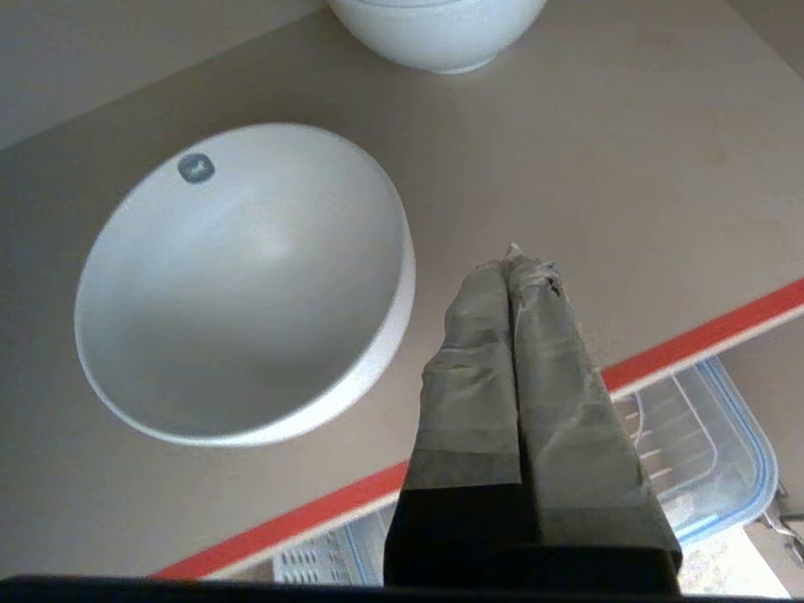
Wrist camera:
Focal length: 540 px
| the dish est. width | 11.9 centimetres |
| measured depth of the dish | 22.1 centimetres |
